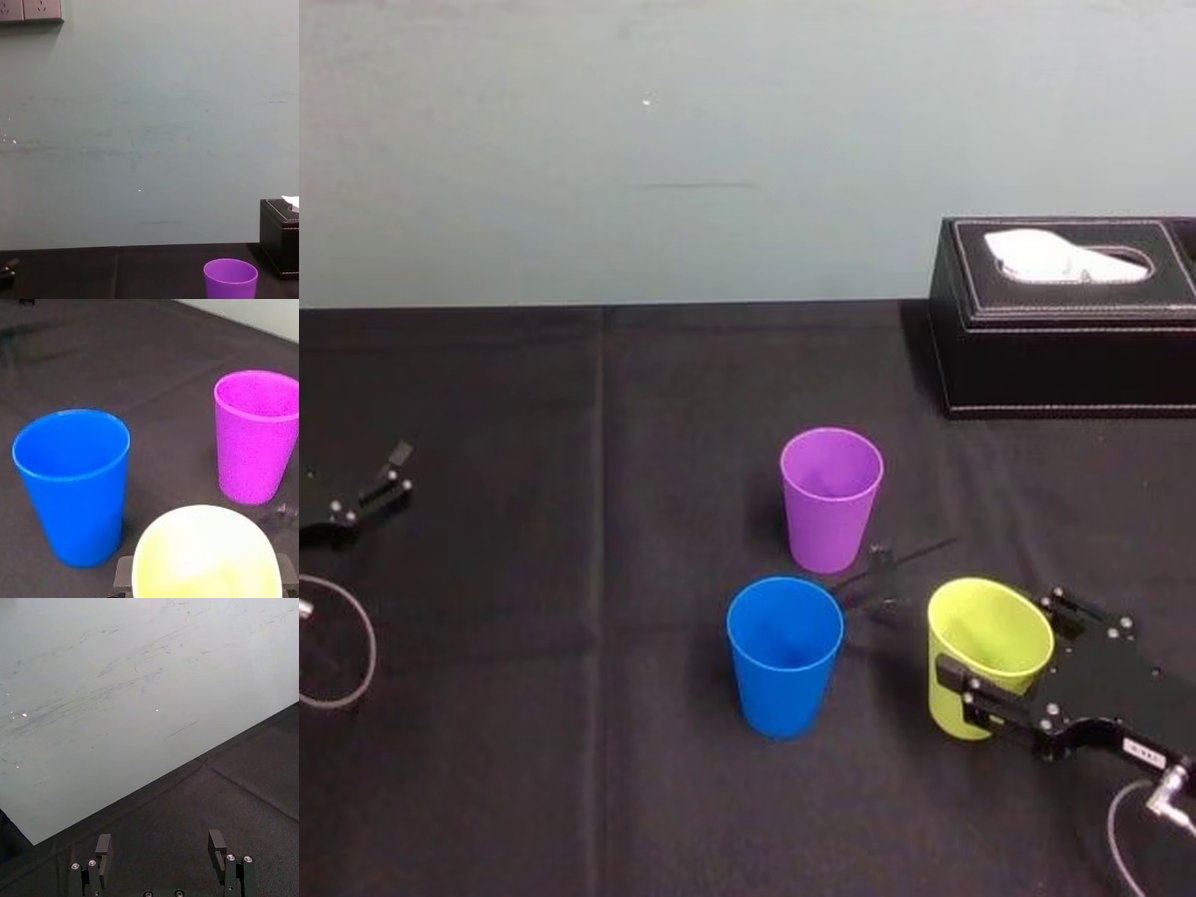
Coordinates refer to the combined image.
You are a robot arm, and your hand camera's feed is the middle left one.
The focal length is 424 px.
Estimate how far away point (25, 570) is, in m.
0.260
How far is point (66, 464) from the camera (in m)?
0.273
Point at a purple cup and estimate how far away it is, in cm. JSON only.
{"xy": [260, 437], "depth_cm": 26.5}
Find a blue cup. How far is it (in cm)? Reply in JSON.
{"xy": [74, 484], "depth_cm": 21.1}
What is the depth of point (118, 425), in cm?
25.0
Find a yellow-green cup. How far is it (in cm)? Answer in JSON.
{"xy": [206, 586], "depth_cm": 18.3}
